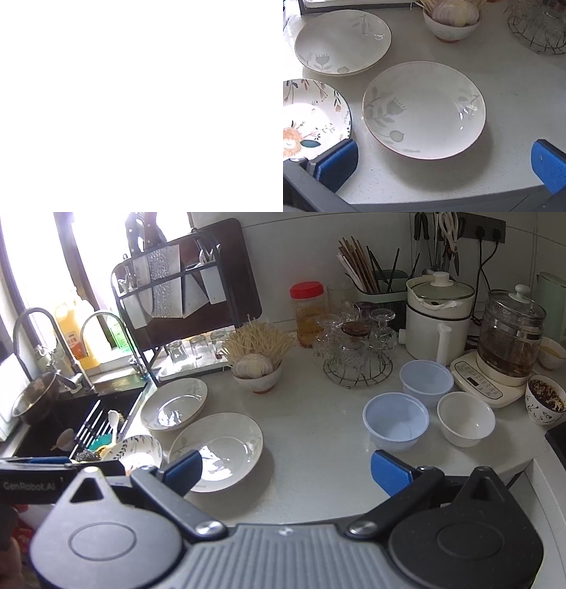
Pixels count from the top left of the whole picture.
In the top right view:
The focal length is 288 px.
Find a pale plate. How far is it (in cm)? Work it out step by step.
Position in the image: (424, 108)
Edges: (361, 106), (485, 114)
Apparent size = √((485 - 361)² + (114 - 106)²) = 124 px
Physical size ≈ 18.6 cm
Distance = focal length × physical size / apparent size = 288 × 18.6 / 124 = 43.2 cm
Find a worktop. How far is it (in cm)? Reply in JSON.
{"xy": [522, 81], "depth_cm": 54.6}
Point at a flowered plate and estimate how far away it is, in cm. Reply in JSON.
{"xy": [293, 121], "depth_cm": 40.1}
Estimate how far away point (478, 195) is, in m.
0.375
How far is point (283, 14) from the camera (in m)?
0.585
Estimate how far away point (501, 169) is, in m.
0.408
